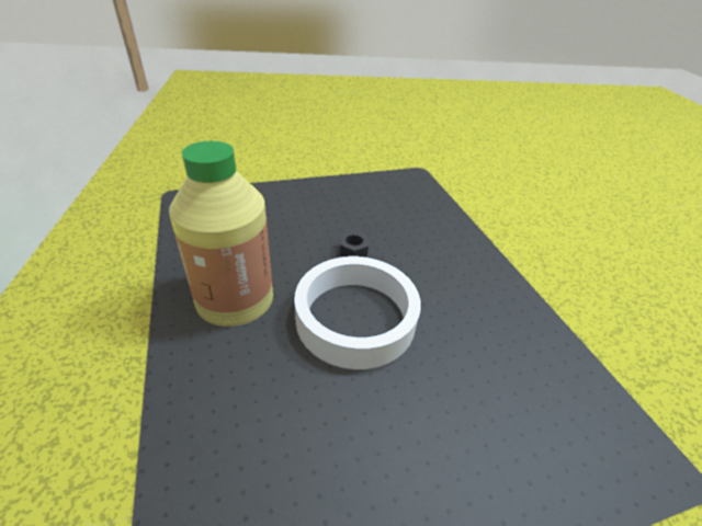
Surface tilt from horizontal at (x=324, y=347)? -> around 90 degrees
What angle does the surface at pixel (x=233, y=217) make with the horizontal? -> around 55 degrees
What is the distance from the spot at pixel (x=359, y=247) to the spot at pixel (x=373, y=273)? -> around 4 cm
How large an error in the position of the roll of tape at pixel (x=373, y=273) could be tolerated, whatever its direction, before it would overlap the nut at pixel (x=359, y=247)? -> around 2 cm
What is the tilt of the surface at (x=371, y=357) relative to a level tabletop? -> around 90 degrees
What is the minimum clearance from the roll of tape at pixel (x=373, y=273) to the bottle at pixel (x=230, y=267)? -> around 2 cm
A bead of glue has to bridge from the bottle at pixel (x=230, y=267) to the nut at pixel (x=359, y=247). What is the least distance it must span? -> around 7 cm
